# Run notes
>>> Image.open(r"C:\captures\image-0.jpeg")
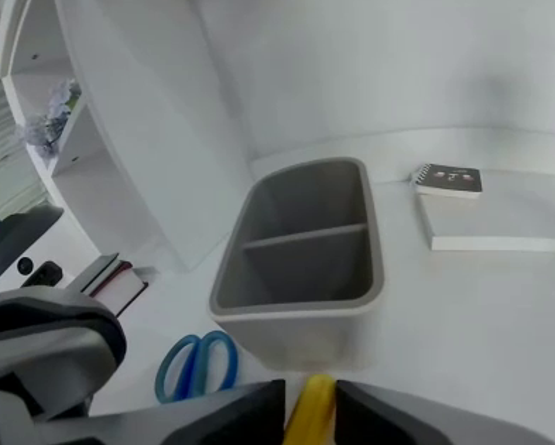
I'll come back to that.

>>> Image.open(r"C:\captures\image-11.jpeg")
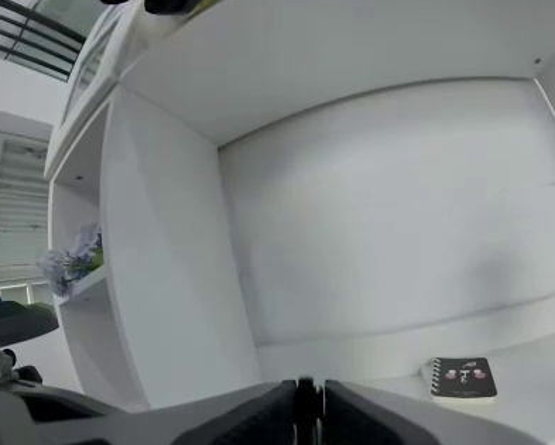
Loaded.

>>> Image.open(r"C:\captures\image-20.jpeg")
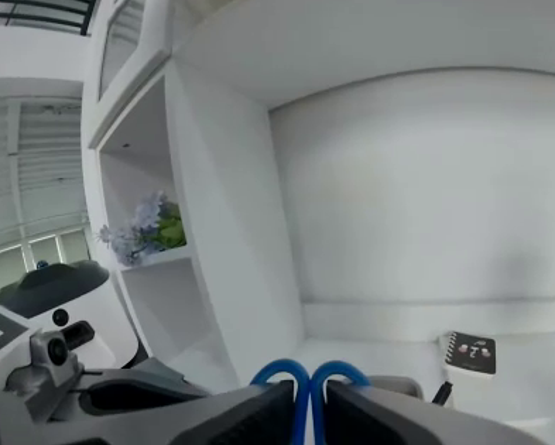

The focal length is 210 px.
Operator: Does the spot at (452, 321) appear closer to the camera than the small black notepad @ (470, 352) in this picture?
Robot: nope
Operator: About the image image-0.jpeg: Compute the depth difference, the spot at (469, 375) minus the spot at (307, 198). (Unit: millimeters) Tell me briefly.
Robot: Estimated -113 millimetres.
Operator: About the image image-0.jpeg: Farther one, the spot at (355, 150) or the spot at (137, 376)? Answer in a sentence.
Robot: The spot at (355, 150) is the more distant one.
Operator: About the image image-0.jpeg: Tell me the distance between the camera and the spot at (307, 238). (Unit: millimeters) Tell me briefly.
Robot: 128 millimetres or so.
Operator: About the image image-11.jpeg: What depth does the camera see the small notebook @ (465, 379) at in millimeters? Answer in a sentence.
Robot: It's roughly 155 millimetres from the lens.
